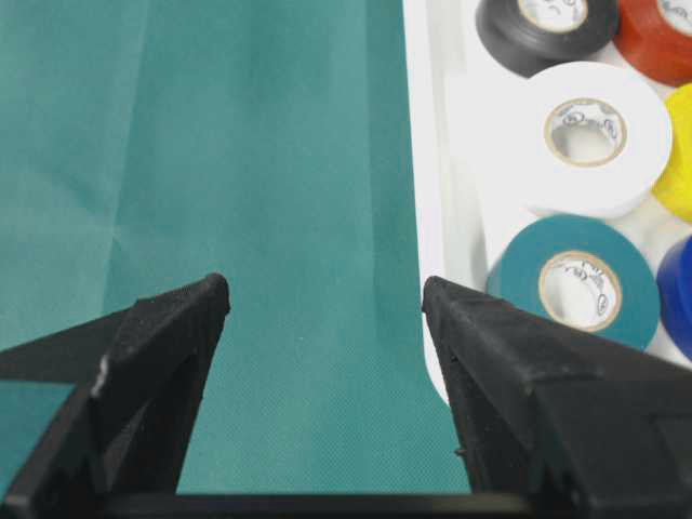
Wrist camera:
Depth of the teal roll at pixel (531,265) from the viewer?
30.5 centimeters
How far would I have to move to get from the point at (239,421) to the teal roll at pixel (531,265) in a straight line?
14.1 centimeters
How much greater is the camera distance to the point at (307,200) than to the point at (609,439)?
25.2 centimeters
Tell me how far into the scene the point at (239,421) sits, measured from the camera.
29.3 centimeters
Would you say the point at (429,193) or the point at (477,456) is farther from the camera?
the point at (429,193)
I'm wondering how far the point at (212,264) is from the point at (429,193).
10.2 centimeters
